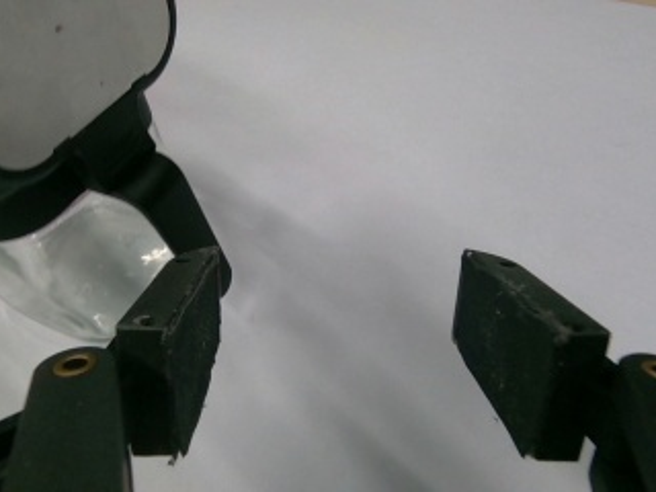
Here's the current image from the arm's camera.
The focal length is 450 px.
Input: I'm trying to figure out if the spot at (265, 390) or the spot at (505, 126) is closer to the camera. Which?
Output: The spot at (265, 390).
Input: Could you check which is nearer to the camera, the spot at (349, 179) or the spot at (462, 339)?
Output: The spot at (462, 339).
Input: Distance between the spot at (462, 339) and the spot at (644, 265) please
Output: Approximately 12.5 cm.
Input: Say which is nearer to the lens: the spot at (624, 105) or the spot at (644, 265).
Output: The spot at (644, 265).
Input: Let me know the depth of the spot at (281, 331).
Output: Approximately 17.3 cm.
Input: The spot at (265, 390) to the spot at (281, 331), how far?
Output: Approximately 2.4 cm.
